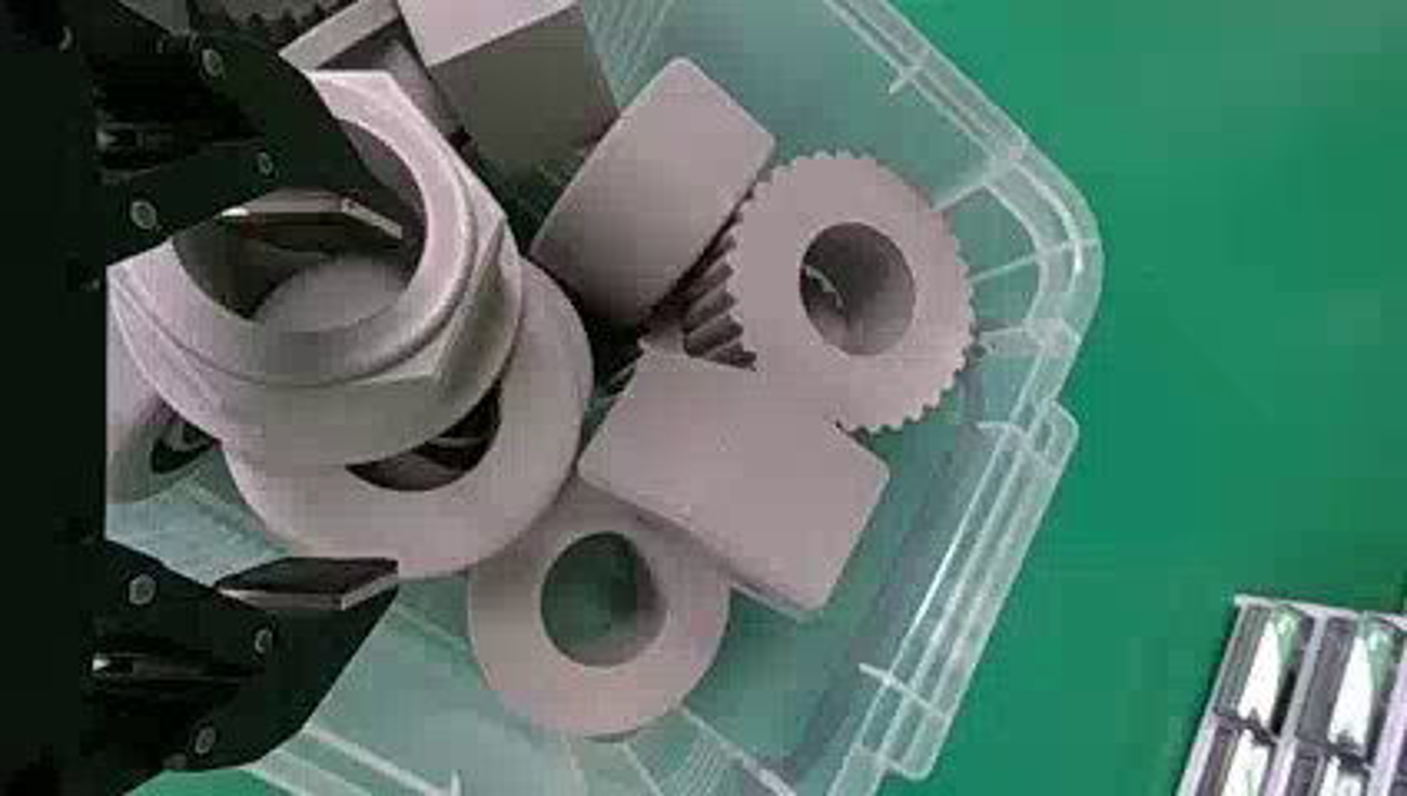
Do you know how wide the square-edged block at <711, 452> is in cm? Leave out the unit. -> 4.8
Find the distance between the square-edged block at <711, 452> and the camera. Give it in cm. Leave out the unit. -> 19.8
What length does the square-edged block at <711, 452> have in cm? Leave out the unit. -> 8.6
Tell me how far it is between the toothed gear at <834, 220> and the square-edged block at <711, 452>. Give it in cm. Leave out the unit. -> 11.2
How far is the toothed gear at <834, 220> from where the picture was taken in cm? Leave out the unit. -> 26.2
